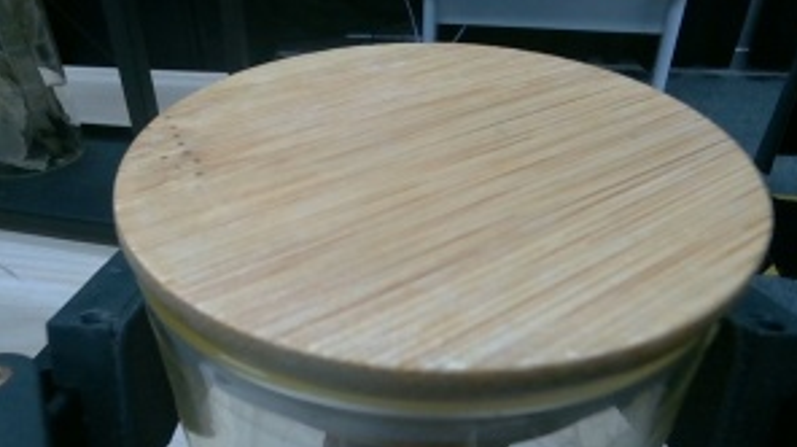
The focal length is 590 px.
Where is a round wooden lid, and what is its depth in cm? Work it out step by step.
Pixel: (434, 222)
Opposite edges: (117, 222), (768, 222)
Size in pixels = 768 - 117 = 651 px
Physical size ≈ 7.0 cm
Distance from the camera = focal length * physical size / size in pixels = 590 * 7.0 / 651 = 6.3 cm
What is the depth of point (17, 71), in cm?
34.0
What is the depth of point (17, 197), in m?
0.35
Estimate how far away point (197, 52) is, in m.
1.78
